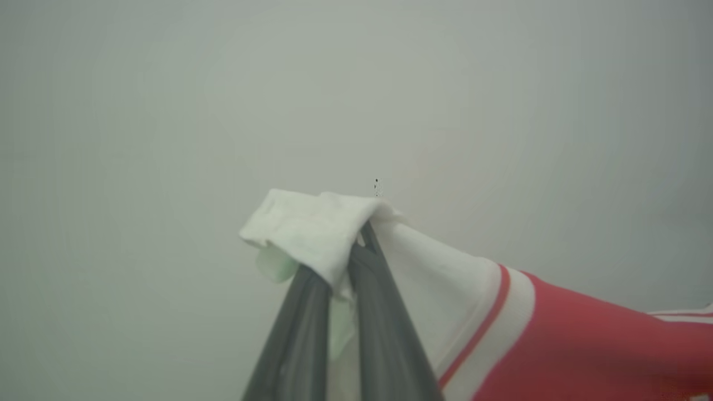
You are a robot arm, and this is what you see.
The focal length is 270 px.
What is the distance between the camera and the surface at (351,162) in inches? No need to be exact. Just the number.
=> 17
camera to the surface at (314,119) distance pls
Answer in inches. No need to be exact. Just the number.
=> 17
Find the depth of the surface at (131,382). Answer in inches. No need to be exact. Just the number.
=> 14
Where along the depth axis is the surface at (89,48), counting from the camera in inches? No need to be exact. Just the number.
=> 14
